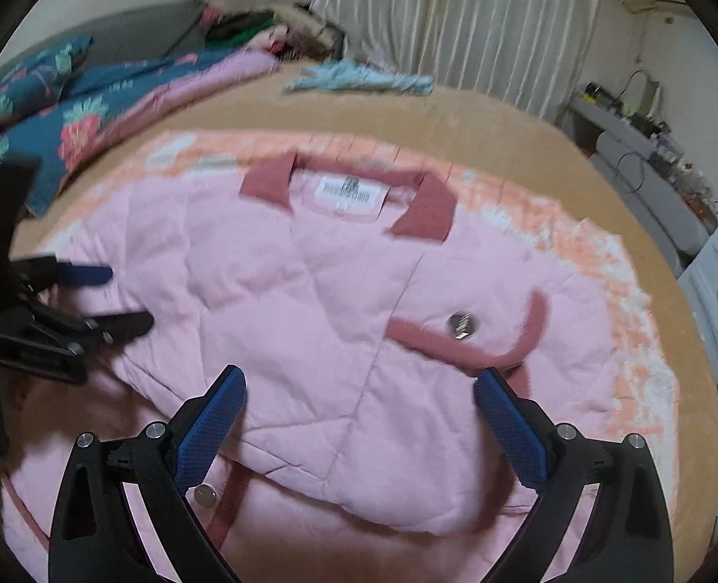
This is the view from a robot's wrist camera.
the depth at the point at x=354, y=456? 4.5 inches.
the depth at the point at x=327, y=153? 15.8 inches.
the depth at the point at x=334, y=501? 4.1 inches.
the depth at the point at x=332, y=406? 5.0 inches.
the depth at the metal snap @ x=463, y=324? 6.0 inches.
the depth at the point at x=409, y=324? 5.8 inches.
How much distance lies between the point at x=327, y=153 and the metal snap @ x=463, y=324, point to point? 13.9 inches.
